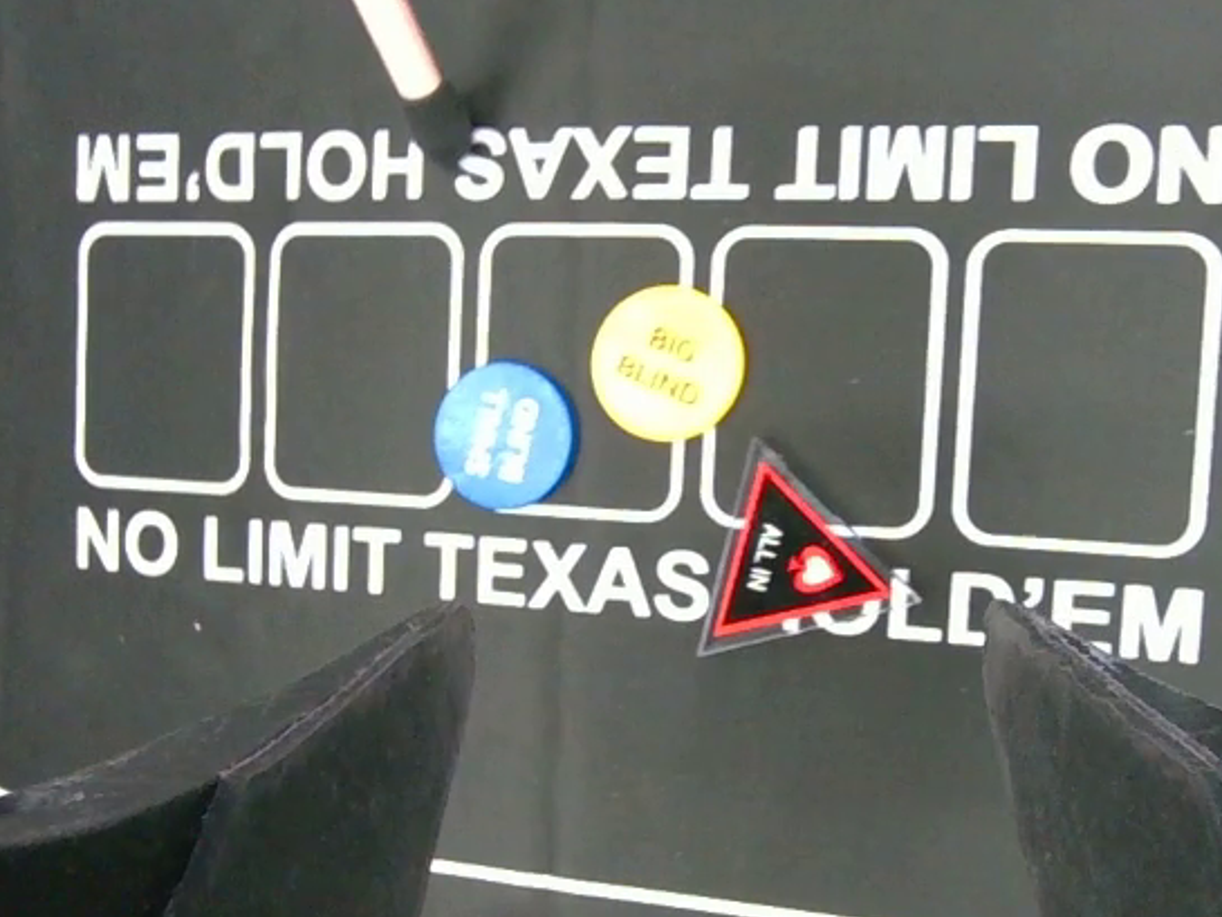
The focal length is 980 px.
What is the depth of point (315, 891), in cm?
9.5
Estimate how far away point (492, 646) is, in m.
0.33
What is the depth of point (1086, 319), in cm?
28.7
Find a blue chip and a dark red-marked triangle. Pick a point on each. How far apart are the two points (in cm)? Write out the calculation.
Blue chip: at (505, 415), depth ≈ 32.0 cm
Dark red-marked triangle: at (801, 572), depth ≈ 30.0 cm
Difference across the image ≈ 10.8 cm
Depth difference = 32.0 − 30.0 = 2.0 cm
Total distance = √(difference across the image² + depth difference²) = √(10.8² + 2.0²) = 11.0 cm
